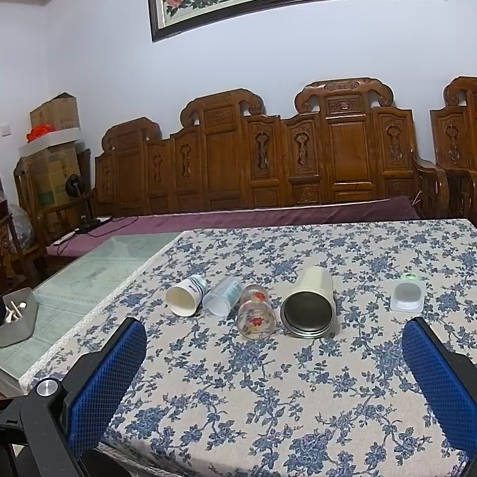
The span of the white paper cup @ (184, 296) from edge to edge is 7 cm.
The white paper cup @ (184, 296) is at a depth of 61 cm.
